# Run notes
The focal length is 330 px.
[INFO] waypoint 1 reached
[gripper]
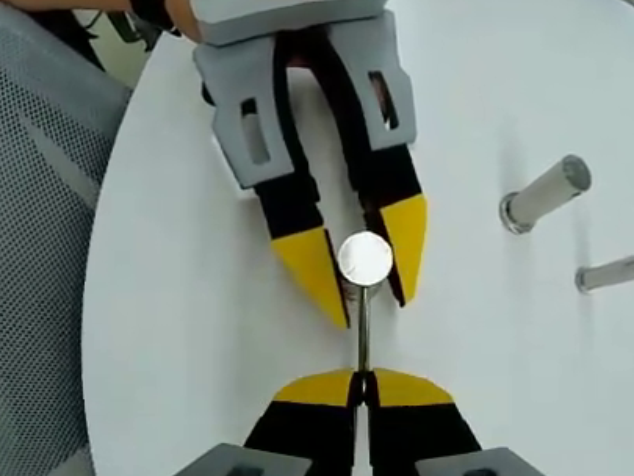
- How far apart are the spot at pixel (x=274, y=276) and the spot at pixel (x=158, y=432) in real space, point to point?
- 12.6 cm
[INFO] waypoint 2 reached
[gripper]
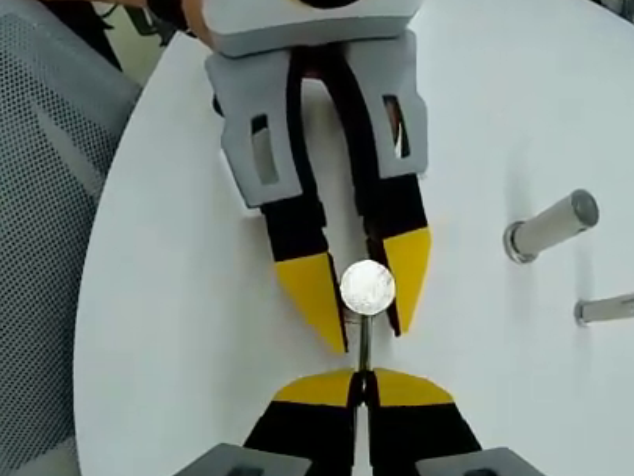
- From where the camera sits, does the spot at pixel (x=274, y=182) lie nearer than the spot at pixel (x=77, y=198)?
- yes
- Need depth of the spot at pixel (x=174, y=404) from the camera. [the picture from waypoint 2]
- 16.3 cm
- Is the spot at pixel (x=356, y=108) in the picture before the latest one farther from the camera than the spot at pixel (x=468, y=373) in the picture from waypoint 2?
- no
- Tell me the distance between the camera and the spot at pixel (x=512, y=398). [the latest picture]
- 15.2 cm
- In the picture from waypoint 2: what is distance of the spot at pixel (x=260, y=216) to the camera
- 19.0 cm
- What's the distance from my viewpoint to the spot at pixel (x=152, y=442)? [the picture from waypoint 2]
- 15.6 cm
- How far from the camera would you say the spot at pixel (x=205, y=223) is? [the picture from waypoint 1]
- 19.2 cm
